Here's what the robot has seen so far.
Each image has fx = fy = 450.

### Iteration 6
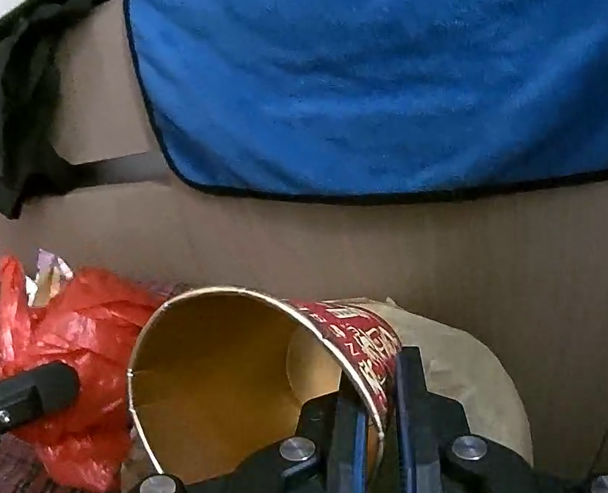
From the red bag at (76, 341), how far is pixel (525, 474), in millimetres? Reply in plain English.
My estimate is 172 millimeters.


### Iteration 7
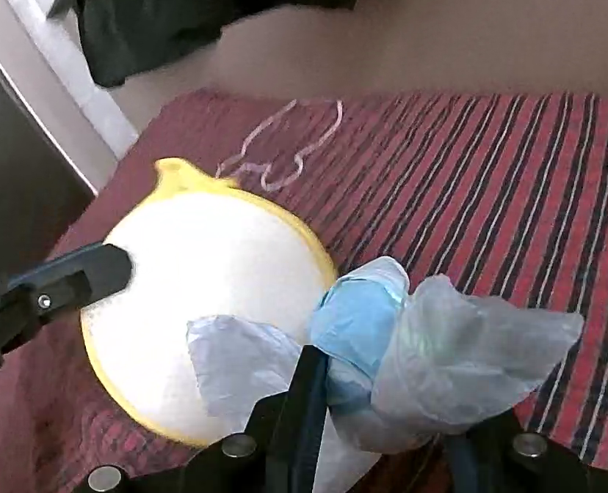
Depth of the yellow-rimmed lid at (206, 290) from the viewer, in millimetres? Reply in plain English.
It's about 167 millimeters away.

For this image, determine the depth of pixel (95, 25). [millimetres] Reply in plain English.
I'd estimate 515 millimeters.


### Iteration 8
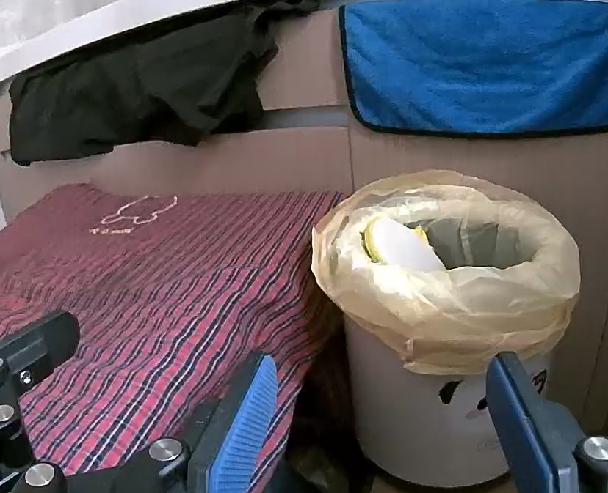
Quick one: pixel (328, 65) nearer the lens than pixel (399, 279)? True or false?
False

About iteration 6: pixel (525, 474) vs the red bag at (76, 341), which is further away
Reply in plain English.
My answer is the red bag at (76, 341).

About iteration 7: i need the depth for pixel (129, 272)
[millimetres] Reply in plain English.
Somewhere near 167 millimeters.

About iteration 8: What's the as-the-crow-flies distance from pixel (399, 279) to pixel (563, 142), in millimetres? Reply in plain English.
295 millimeters

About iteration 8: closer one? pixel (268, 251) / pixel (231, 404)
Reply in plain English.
Pixel (231, 404) is nearer the lens.

